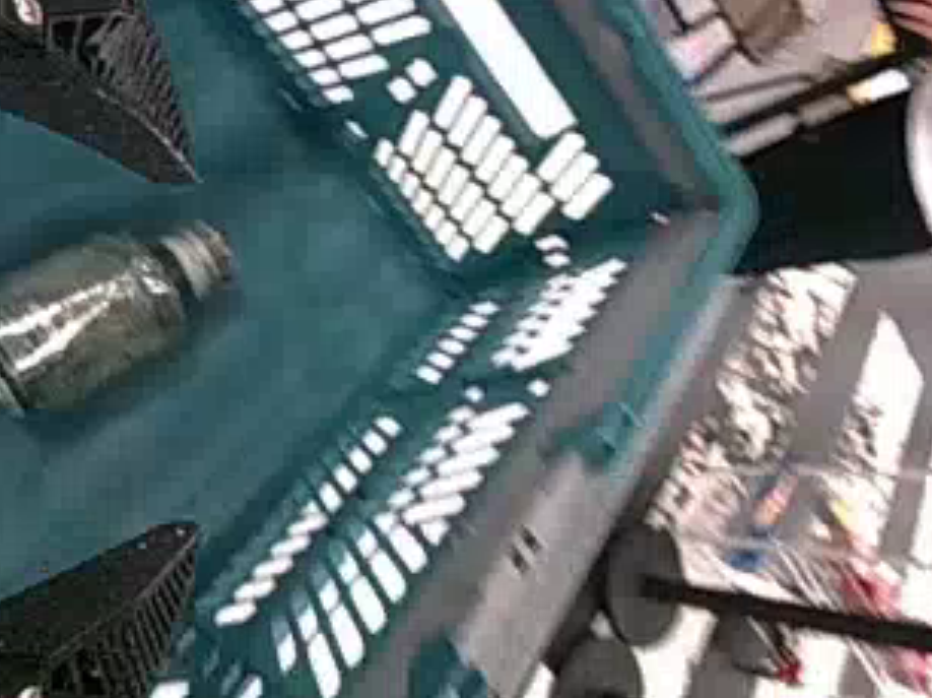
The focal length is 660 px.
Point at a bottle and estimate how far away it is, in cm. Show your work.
Pixel: (86, 324)
Edge pixels: (67, 248), (130, 363)
Size in the image = √((130 - 67)² + (363 - 248)²) = 131 px
Real size ≈ 6.2 cm
Depth = focal length × real size / size in the image = 660 × 6.2 / 131 = 31.2 cm
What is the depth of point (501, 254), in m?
0.46
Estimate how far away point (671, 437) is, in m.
2.00
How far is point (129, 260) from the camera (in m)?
0.33
